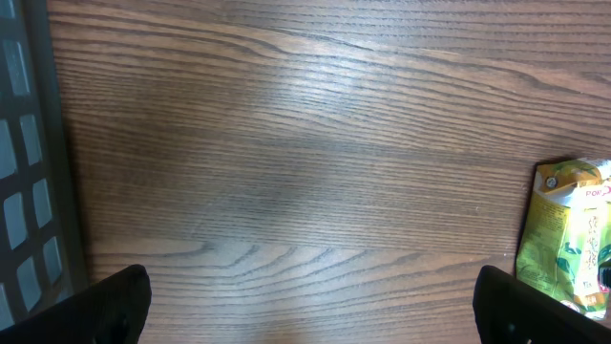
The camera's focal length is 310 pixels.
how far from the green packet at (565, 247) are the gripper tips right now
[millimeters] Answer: ~267 millimeters.
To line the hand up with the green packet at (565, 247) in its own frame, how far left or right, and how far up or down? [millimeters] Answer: Right by 214 millimeters / down by 94 millimeters.
